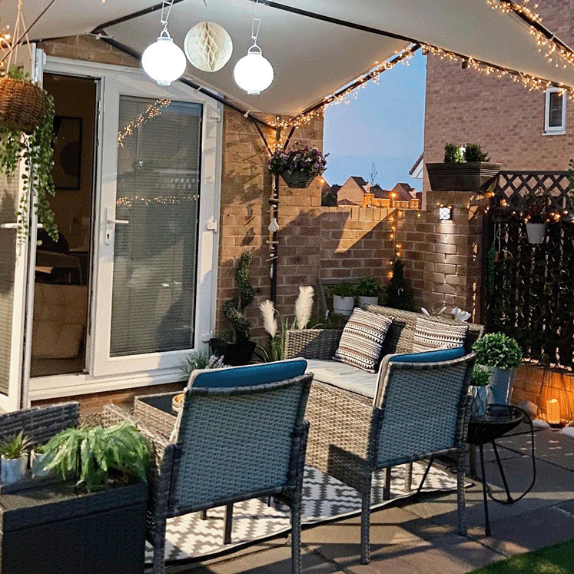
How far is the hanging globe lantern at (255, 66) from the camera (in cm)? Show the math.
Opposite edges: (266, 59), (240, 88)
Actual span ≈ 21.0 cm
Apparent span = √((266 - 240)² + (88 - 59)²) = 39 px
Focal length ≈ 840 px
Depth = focal length · actual span / apparent span = 840 · 21.0 / 39 = 452.3 cm
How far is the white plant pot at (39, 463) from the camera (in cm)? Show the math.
Opposite edges: (34, 449), (34, 478)
Actual span ≈ 11.7 cm
Apparent span = 478 - 449 = 29 px
Depth = focal length · actual span / apparent span = 840 · 11.7 / 29 = 338.9 cm
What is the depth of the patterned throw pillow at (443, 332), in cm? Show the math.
Opposite edges: (413, 335), (466, 335)
Actual span ≈ 36.3 cm
Apparent span = 466 - 413 = 53 px
Depth = focal length · actual span / apparent span = 840 · 36.3 / 53 = 575.3 cm
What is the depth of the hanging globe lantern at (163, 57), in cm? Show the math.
Opposite edges: (150, 44), (177, 79)
Actual span ≈ 21.4 cm
Apparent span = √((177 - 150)² + (79 - 44)²) = 44 px
Depth = focal length · actual span / apparent span = 840 · 21.4 / 44 = 408.5 cm
